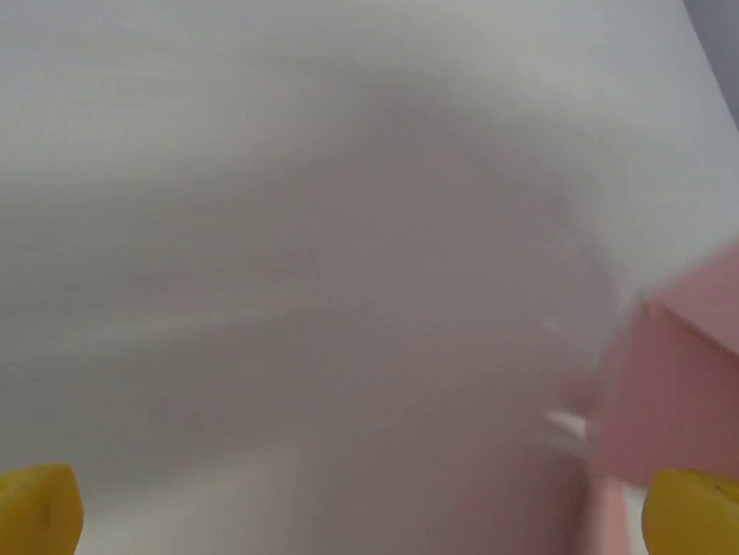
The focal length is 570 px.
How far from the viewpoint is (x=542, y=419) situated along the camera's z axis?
25.9 cm

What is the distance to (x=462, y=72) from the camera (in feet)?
1.005

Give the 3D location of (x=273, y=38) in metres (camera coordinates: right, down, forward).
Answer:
(-0.039, -0.097, 0.228)

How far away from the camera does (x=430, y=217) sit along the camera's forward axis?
0.253 metres

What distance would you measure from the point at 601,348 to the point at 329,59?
205 millimetres

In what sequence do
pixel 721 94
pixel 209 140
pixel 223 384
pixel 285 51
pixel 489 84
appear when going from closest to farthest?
pixel 223 384, pixel 209 140, pixel 285 51, pixel 489 84, pixel 721 94

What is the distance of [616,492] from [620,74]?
32.4 cm

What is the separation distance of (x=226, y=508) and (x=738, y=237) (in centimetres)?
50.3

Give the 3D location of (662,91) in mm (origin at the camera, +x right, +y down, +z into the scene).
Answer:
(251, -159, 490)

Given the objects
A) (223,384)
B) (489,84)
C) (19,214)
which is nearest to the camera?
(19,214)

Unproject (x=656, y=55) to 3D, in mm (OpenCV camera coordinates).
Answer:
(256, -198, 511)

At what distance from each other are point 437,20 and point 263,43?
0.124m

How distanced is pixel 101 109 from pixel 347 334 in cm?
10.9

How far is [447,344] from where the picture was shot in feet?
0.771

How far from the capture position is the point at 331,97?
238 millimetres

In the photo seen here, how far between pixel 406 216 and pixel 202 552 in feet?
0.494

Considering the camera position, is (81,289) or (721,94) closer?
(81,289)

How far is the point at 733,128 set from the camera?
590 millimetres

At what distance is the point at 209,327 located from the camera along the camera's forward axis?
0.172 m

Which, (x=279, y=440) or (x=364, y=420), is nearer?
(x=279, y=440)

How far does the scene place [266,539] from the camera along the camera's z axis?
6.39 inches

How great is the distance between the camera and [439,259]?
0.248 metres

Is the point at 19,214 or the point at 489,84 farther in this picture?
the point at 489,84
